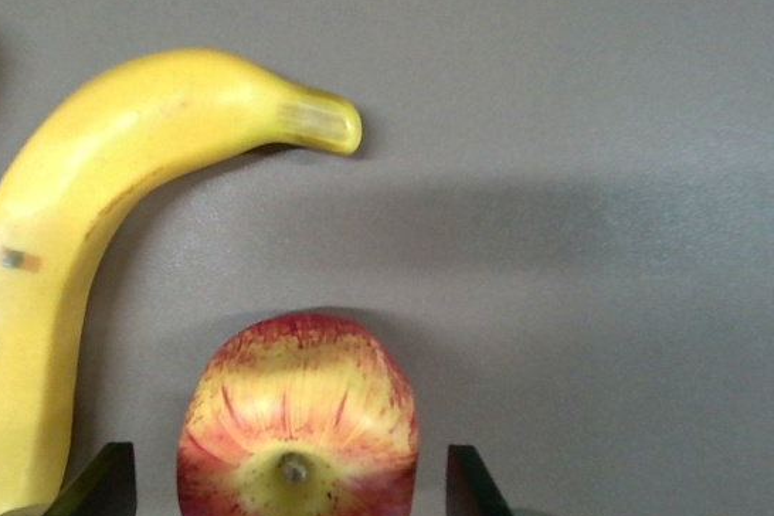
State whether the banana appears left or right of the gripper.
Left
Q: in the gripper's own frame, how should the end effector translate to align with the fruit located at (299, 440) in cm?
0.4 cm right / 2.3 cm up
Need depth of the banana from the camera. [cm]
Around 16.1 cm
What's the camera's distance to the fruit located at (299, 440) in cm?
Around 13.4 cm
